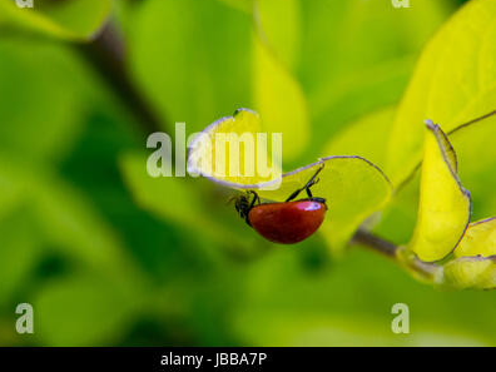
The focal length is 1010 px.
the sunlit leaf at [335, 183] depth value ... 7.3 cm
nearer item, the red beetle shell vs the spot at pixel [172, 123] ... The red beetle shell
closer one (the twig at [398, 256], the spot at pixel [119, 51]) ... The twig at [398, 256]
d(the twig at [398, 256], the brown stem at [375, 243]) ... 0.3 cm
Euclidean the sunlit leaf at [335, 183]–the red beetle shell at [287, 219] ... 0.6 cm
the spot at pixel [477, 244] depth value ... 7.4 cm
the spot at pixel [477, 244] / the spot at pixel [119, 51] distance ... 4.7 cm
Euclidean distance the spot at pixel [169, 64] to the spot at pixel [172, 123] ... 0.6 cm
